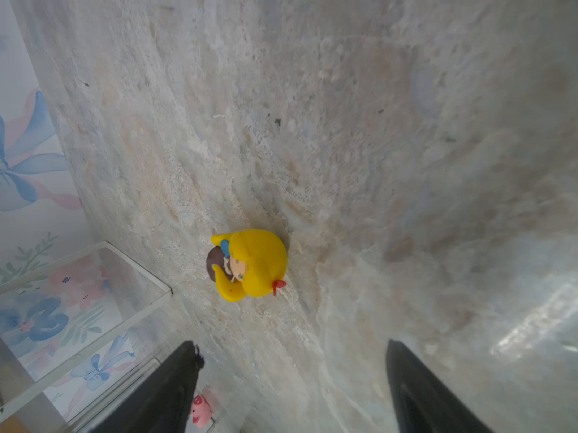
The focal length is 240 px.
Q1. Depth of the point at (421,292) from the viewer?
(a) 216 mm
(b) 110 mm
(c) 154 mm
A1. (b)

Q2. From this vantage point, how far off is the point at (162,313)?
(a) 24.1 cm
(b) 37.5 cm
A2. (b)

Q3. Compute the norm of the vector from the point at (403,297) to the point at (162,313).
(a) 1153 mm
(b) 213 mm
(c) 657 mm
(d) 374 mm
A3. (d)

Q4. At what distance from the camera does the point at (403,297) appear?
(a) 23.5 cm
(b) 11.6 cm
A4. (b)

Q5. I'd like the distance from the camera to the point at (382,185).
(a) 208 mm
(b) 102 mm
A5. (b)

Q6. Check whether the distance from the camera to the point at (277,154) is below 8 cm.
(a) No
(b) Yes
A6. (a)

